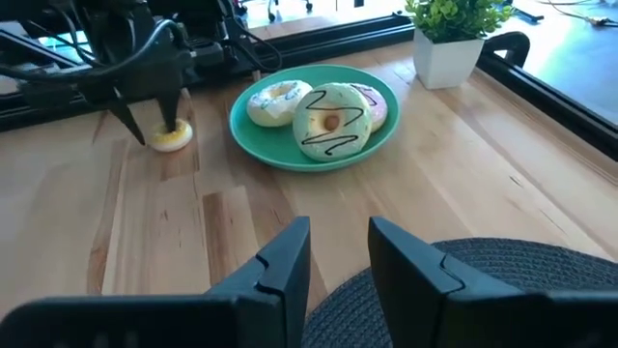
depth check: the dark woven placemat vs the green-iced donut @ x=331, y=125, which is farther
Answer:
green-iced donut
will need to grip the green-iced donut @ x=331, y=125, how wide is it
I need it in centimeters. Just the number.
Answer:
8.0
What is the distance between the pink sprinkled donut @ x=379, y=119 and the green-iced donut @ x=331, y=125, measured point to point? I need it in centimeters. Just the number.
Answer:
5.9
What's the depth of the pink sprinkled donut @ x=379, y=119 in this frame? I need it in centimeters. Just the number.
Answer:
34.5
